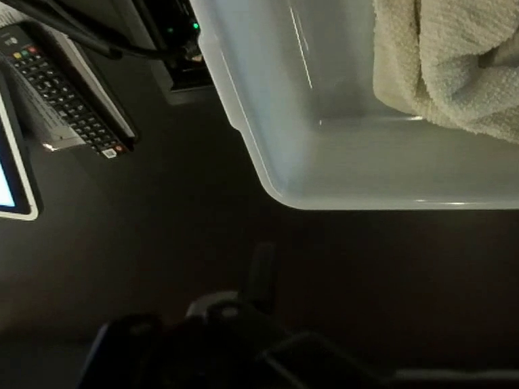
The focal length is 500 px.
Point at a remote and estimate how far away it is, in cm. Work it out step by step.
Pixel: (26, 53)
Opposite edges: (4, 26), (112, 158)
Size in pixels = sqrt((112 - 4)^2 + (158 - 26)^2) = 171 px
Real size ≈ 17.7 cm
Depth = focal length * real size / size in pixels = 500 * 17.7 / 171 = 51.8 cm
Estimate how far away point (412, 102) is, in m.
0.436
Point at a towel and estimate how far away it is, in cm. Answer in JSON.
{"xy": [499, 14], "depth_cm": 34.4}
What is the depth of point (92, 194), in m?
0.674
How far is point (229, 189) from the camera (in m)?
0.610
